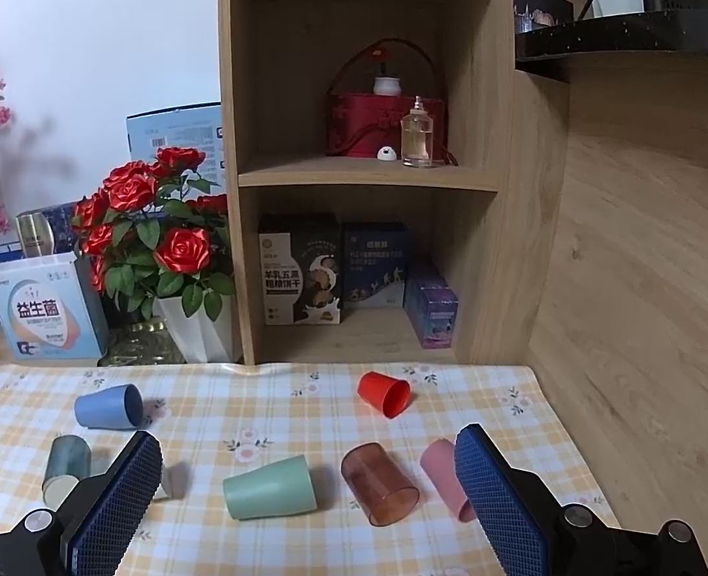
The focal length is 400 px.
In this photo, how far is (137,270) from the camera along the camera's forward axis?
55.5cm

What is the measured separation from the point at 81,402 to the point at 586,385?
2.692 ft

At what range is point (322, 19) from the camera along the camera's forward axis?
2.492 feet

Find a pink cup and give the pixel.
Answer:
(445, 478)

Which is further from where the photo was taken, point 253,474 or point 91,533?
point 253,474

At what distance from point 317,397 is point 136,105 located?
0.805 m

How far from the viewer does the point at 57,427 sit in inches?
20.72

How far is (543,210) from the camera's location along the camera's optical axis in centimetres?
64.8

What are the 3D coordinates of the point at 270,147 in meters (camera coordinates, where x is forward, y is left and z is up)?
(0.867, 0.181, 0.322)

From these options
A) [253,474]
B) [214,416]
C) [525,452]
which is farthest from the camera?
[214,416]

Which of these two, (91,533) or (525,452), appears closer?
(91,533)

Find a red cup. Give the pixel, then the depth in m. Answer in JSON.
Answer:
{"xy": [385, 394], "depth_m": 0.603}

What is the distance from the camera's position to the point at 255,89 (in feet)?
2.501

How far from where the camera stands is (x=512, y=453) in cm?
56.0

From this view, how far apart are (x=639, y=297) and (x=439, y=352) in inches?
18.62

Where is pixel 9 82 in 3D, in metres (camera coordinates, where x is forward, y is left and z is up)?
(0.699, 0.909, 0.614)

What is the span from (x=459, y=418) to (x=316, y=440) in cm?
24.1

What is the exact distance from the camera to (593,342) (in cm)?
55.8

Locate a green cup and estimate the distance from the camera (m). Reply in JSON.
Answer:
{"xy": [270, 488], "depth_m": 0.422}

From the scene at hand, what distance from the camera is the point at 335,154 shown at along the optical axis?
2.601 ft

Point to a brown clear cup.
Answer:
(380,484)
